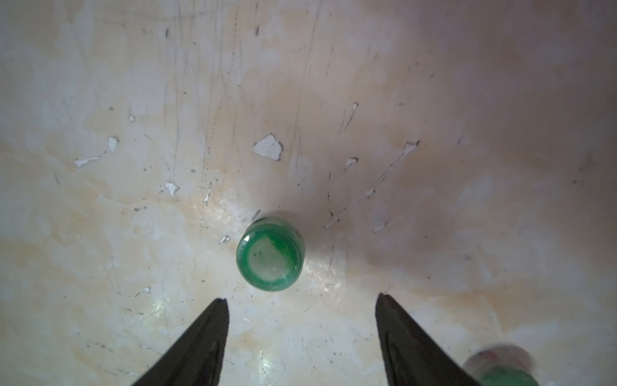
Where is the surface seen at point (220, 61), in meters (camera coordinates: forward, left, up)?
(0.098, 0.036, 0.052)

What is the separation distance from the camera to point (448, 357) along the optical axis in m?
0.063

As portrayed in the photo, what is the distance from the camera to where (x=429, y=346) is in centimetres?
6.6

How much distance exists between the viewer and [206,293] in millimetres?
124

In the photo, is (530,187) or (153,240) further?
(153,240)

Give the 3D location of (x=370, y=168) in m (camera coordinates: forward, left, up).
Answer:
(0.102, -0.033, 0.008)

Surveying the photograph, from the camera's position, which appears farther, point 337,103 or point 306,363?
point 306,363

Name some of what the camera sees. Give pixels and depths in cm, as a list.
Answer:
- table (134,167): 11.2 cm
- green lid (270,256): 10.4 cm

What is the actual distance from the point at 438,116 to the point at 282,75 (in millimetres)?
71

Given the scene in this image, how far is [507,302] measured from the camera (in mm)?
111

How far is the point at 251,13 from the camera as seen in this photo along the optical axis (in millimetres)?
92

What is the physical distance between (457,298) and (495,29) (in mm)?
117

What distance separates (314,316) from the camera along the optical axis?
122 mm

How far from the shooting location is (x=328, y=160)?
0.103 meters

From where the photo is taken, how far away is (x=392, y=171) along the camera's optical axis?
4.01 inches

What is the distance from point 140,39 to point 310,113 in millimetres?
83

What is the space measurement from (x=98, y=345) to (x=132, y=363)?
24 millimetres
